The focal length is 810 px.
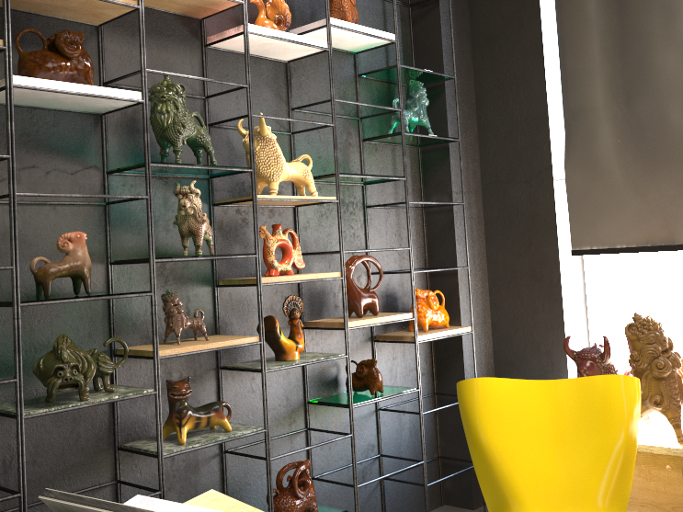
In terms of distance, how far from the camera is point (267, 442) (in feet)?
10.4

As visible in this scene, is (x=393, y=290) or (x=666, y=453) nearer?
(x=666, y=453)

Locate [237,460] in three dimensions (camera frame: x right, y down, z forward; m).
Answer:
(-0.43, 0.85, 3.41)

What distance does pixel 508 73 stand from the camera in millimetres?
4453

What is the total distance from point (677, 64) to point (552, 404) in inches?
73.2

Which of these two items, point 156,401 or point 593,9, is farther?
point 593,9

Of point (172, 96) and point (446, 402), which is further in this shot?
point (446, 402)

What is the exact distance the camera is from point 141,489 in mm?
3053

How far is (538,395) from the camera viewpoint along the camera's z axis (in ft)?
9.90

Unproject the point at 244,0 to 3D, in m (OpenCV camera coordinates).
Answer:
(-0.38, -1.02, 3.18)

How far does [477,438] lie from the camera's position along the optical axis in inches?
117

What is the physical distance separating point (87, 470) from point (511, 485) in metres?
1.49

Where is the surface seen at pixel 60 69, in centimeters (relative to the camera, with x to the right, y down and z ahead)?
(-93, -62, 263)

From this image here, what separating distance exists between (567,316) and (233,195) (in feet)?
6.41

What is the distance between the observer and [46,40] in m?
2.65

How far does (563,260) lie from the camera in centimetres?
434

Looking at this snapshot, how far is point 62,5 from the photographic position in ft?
8.94

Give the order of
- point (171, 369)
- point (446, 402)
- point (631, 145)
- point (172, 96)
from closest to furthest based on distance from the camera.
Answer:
point (172, 96)
point (171, 369)
point (631, 145)
point (446, 402)

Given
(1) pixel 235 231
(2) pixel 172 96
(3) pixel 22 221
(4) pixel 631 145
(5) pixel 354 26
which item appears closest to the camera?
(3) pixel 22 221

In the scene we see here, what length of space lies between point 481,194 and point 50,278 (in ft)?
8.74

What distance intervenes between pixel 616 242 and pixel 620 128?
569 mm

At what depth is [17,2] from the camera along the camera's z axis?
2659 millimetres

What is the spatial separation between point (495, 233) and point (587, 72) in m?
0.99
